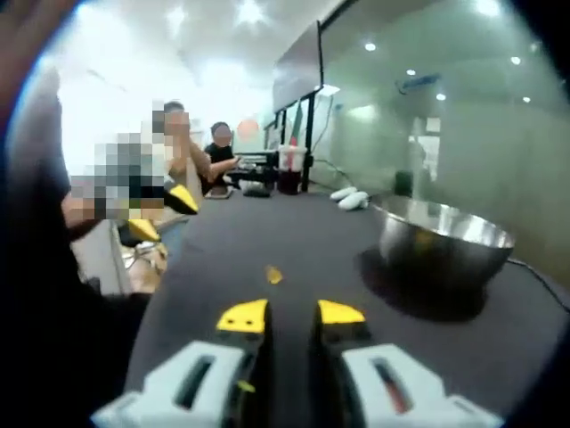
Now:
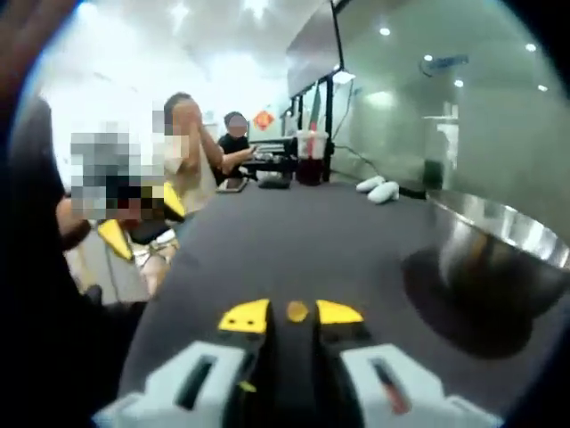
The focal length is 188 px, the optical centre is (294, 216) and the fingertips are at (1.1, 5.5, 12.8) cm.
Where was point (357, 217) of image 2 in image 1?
[328, 221]
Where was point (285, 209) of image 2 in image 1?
[268, 215]
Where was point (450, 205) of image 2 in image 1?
[387, 207]
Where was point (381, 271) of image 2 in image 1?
[354, 268]
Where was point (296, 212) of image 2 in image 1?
[276, 217]
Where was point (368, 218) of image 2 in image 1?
[339, 223]
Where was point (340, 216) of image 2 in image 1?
[313, 220]
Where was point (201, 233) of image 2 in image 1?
[196, 236]
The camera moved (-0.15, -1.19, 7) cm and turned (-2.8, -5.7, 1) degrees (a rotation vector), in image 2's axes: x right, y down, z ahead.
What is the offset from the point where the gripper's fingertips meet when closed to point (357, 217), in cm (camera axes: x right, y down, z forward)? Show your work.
Same point in image 1: (328, 221)
Lens distortion: small
Corrected for the turn = (328, 221) rotated by (2.8, 5.7, -1) degrees = (348, 211)
Disparity in x = 348 - 357 = -9 px, too small to triangulate
Depth ≈ 34.3 cm
Right of the camera ≈ 12.1 cm
Down from the camera ≈ 0.0 cm
Offset = (right, down, depth) - fingertips = (12.1, 0.0, 34.3) - (1.1, 5.5, 12.8) = (11.0, -5.5, 21.5) cm
Would closing now pinch that exact spot? no
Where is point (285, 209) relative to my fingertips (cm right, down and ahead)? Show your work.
Same point in image 1: (268, 215)
Lens distortion: small
Corrected for the turn = (268, 215) rotated by (2.8, 5.7, -1) degrees = (287, 206)
Disparity in y = 206 - 209 = -3 px, too small to triangulate
Depth ≈ 37.2 cm
Right of the camera ≈ -1.7 cm
Down from the camera ≈ -1.6 cm
Offset = (right, down, depth) - fingertips = (-1.7, -1.6, 37.2) - (1.1, 5.5, 12.8) = (-2.8, -7.1, 24.4) cm
Would closing now pinch that exact spot? no
